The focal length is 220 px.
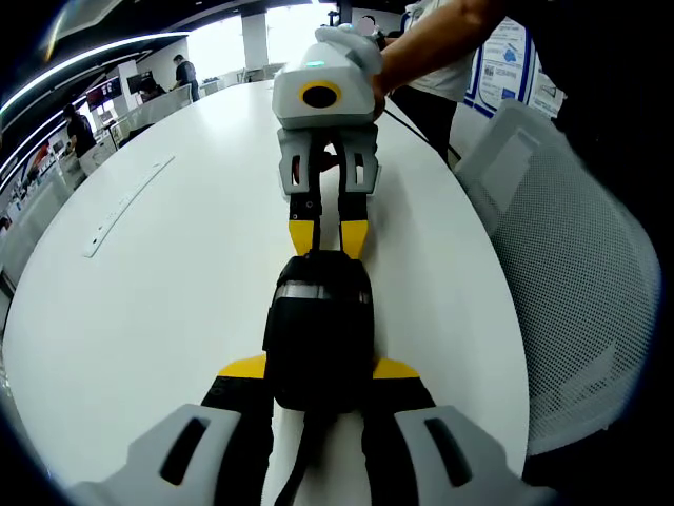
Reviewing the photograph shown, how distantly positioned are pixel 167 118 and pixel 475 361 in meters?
1.413

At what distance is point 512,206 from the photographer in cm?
27.3

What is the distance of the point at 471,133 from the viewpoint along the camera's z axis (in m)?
1.806

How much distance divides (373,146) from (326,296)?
0.138 m

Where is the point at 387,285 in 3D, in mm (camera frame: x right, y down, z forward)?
(52, 25, 189)

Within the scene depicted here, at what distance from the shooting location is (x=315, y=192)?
17.4cm

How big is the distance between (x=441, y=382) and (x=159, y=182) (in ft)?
1.620

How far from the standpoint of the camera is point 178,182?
0.990 ft

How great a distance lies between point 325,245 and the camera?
0.708 feet

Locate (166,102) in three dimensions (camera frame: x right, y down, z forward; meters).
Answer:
(-1.362, -1.308, 1.165)

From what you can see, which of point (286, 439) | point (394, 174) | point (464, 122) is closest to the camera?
point (286, 439)

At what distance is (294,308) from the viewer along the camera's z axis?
0.268 ft

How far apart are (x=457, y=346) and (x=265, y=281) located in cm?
17.4

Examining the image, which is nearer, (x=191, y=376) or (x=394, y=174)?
(x=191, y=376)

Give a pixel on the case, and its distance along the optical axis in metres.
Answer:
[321,328], 0.080 metres

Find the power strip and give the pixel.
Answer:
(124, 202)

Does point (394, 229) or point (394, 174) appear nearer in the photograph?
point (394, 229)

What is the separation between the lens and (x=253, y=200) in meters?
0.260

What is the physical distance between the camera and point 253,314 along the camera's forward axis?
16.9 cm

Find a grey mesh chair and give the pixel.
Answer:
(569, 265)
